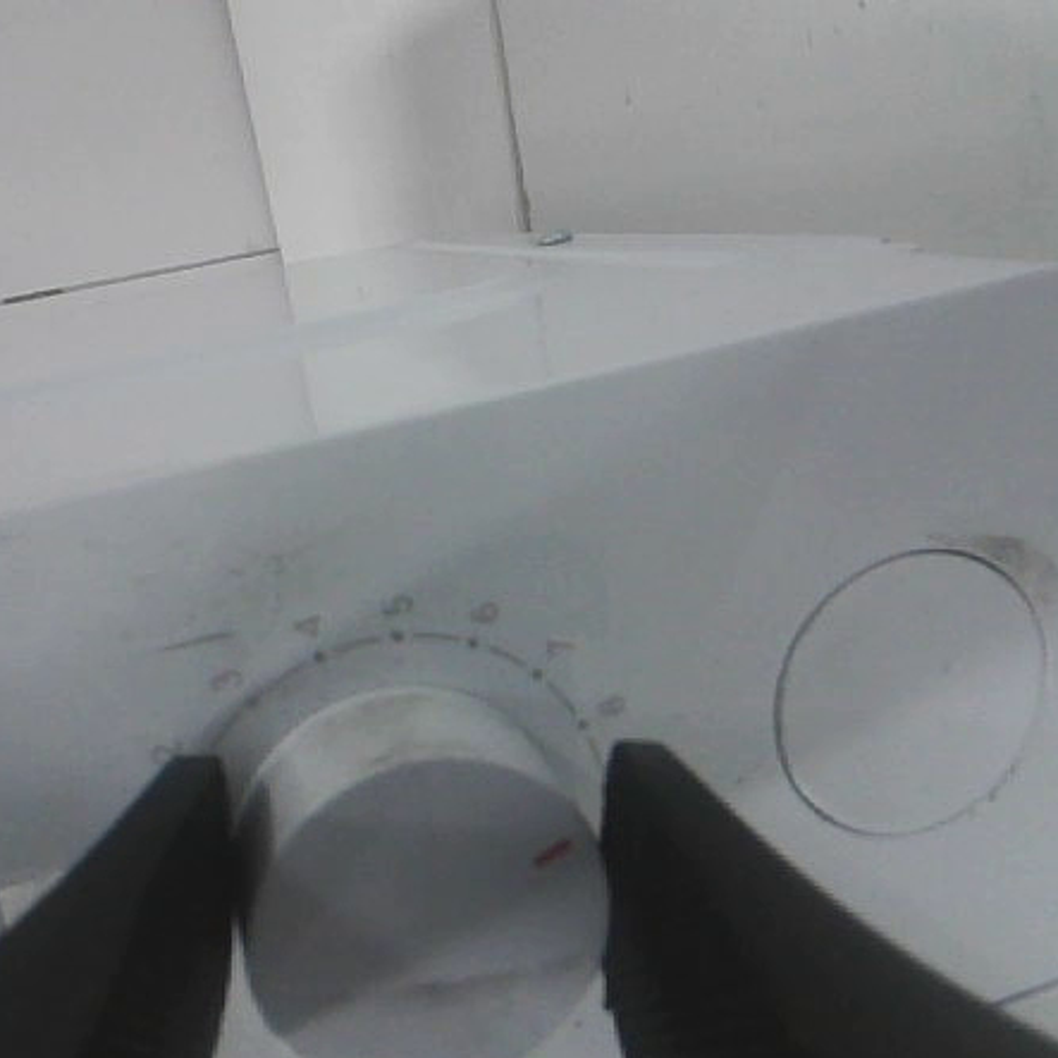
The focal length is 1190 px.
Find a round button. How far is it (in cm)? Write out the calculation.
Position in the image: (908, 691)
Edge pixels: (852, 832), (963, 553)
Size in the image = √((963 - 852)² + (832 - 553)²) = 300 px
Actual size ≈ 3.5 cm
Distance from the camera = focal length · actual size / size in the image = 1190 · 3.5 / 300 = 13.9 cm
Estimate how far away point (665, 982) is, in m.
0.089
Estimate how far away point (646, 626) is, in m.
0.129
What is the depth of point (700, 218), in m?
0.266
